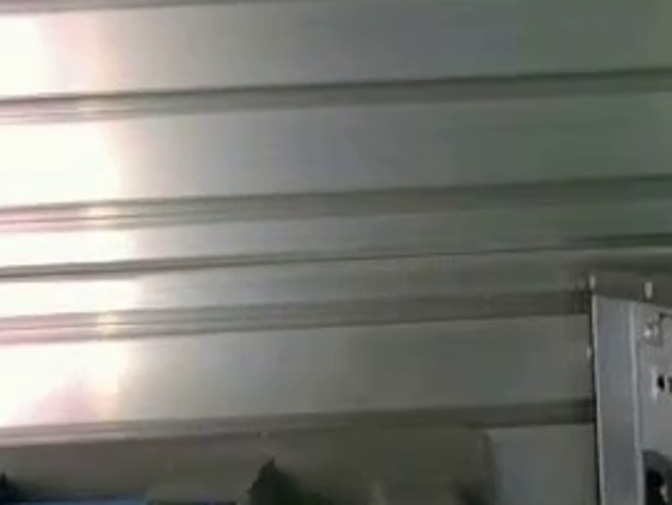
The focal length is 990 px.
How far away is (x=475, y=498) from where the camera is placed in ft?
1.16

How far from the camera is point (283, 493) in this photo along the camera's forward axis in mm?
355

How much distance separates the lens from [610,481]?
344 millimetres

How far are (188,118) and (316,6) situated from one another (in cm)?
6.2

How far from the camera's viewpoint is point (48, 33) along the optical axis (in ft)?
1.20

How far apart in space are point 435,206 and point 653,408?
10.3 cm

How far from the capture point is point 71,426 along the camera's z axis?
0.36m

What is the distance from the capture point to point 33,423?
0.36 m

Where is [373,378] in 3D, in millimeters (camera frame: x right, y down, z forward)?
(14, 45, 358)

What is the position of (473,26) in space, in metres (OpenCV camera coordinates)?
(0.051, -0.083, 0.358)

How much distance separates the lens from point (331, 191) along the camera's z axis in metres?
0.36

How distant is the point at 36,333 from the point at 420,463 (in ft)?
0.48

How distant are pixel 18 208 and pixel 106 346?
5.9 cm

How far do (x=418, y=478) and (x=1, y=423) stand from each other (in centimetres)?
15.1

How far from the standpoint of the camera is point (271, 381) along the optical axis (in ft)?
1.18

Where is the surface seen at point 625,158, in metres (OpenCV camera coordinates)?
(0.106, -0.034, 0.355)

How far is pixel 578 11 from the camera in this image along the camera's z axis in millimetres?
356

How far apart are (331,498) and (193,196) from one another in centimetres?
11.9
